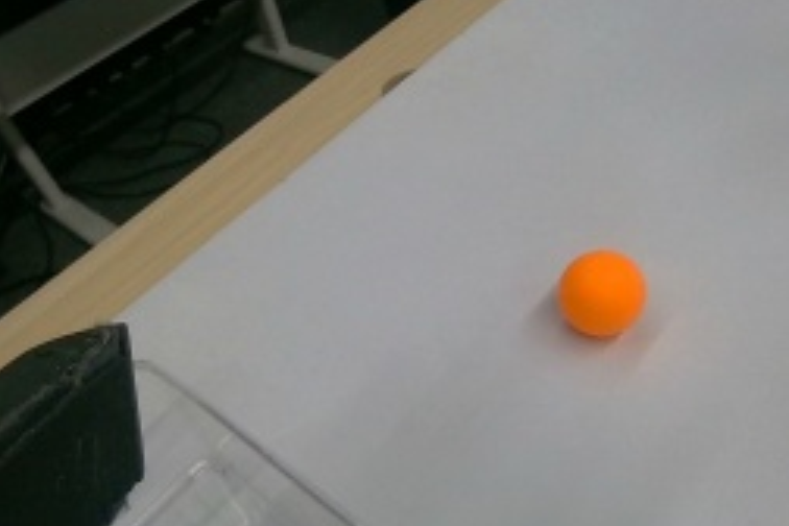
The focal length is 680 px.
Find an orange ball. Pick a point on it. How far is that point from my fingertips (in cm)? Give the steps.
Where the fingertips would meet: at (468, 349), depth ≈ 11.4 cm
Orange ball: at (602, 286), depth ≈ 30.9 cm
Forward = object depth − fingertip depth = 30.9 − 11.4 = 19.5 cm
Right of the fingertips ≈ 7.8 cm
Down from the fingertips ≈ -1.5 cm
Distance = √(forward² + right² + down²) = √(19.5² + 7.8² + (-1.5)²) = 21.1 cm
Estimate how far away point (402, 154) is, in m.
0.459
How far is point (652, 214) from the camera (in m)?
0.382
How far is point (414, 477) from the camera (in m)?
0.305
